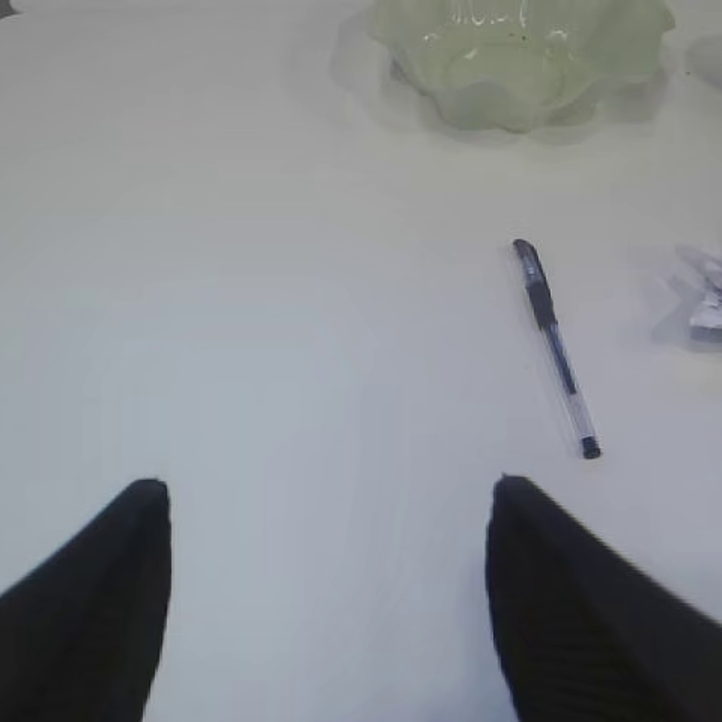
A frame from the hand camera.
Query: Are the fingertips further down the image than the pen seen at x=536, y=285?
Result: Yes.
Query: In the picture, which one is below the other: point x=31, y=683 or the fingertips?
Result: Point x=31, y=683 appears below the fingertips in the picture.
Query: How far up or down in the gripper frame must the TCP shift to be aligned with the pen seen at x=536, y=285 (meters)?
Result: Move 0.058 m down.
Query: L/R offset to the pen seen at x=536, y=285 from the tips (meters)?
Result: It's 0.128 m right.
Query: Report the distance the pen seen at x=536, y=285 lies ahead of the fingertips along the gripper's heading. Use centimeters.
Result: Approximately 32.4 cm.
